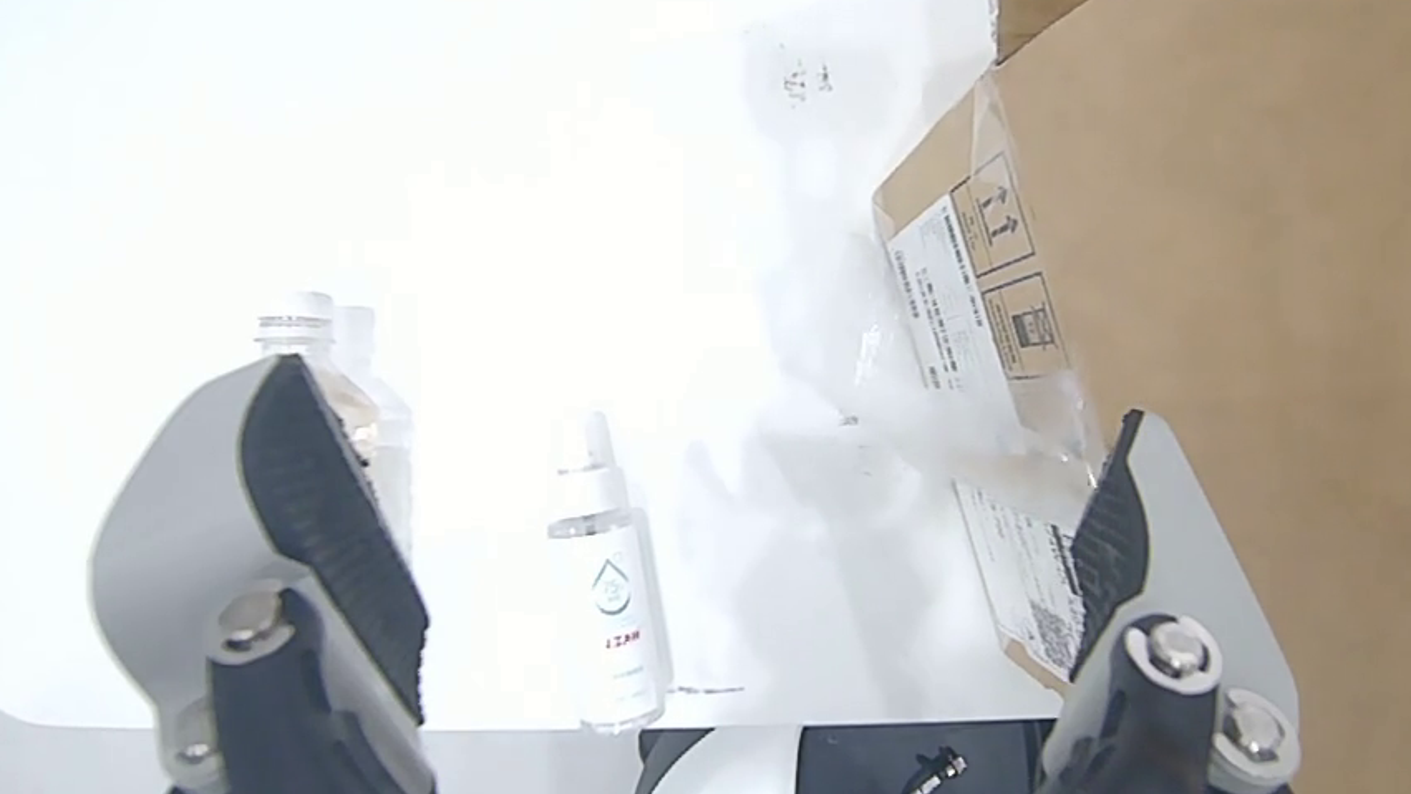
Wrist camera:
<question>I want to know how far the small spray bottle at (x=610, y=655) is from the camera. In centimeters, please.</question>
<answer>Roughly 33.6 centimeters from the viewpoint.</answer>
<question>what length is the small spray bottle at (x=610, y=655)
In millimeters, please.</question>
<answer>Roughly 135 millimeters at its longest.</answer>
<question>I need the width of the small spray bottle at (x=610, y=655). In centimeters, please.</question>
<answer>3.9 centimeters</answer>
